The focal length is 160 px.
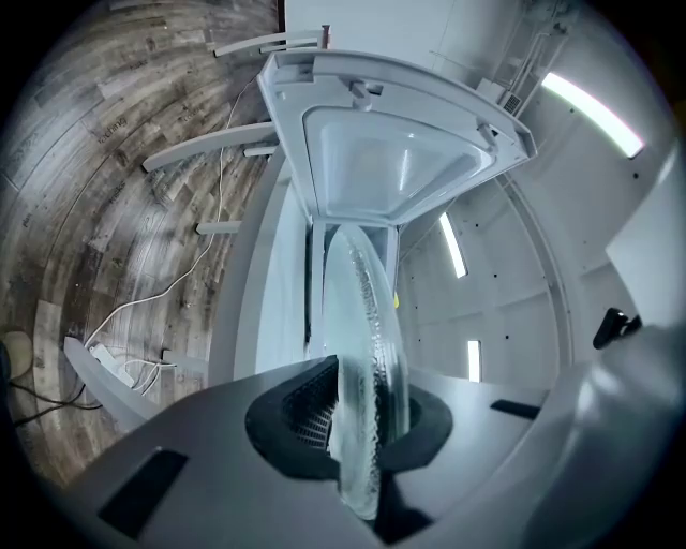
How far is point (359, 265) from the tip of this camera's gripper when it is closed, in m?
0.062

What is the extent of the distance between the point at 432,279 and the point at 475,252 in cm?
144.0

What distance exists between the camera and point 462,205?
292.3 centimetres

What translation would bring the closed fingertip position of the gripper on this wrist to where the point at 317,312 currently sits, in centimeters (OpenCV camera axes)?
(-7.8, 4.7, 30.6)

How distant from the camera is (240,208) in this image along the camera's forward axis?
1.103 metres

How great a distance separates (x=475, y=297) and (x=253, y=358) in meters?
3.649

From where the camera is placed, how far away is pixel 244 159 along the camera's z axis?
1.019 m

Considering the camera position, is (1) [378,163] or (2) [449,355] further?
(2) [449,355]

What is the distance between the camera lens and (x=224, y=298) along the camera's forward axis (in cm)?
15.4

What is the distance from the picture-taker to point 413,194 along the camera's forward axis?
0.805 ft

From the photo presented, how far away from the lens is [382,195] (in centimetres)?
26.9

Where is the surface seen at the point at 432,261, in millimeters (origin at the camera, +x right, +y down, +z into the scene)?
(2367, -359, 4037)

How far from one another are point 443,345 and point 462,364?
66.7cm

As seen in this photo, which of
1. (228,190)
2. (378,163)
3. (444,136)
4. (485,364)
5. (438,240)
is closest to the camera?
(444,136)

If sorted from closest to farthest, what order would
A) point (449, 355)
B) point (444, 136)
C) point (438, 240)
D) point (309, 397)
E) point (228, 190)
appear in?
point (309, 397) → point (444, 136) → point (228, 190) → point (449, 355) → point (438, 240)

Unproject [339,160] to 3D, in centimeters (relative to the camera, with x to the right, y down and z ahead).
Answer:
(-0.6, -13.4, 16.7)

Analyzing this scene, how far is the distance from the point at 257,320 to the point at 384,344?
4.40 inches

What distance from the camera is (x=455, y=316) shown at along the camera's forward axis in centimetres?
308.5

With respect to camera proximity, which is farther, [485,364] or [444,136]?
[485,364]

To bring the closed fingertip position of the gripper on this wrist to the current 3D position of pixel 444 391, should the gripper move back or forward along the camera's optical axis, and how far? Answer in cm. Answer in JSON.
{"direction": "back", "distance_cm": 5.5}

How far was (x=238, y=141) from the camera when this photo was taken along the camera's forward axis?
0.363 metres

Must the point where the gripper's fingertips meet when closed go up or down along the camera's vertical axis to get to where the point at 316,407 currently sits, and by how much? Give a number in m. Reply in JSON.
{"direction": "down", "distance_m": 0.024}

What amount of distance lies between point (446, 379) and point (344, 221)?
1.275ft

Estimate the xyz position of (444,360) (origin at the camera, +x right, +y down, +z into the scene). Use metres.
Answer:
(2.324, 2.020, 3.162)

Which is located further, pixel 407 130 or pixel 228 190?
pixel 228 190

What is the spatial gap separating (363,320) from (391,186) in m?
0.231

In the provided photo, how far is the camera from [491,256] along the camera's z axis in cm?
232.8
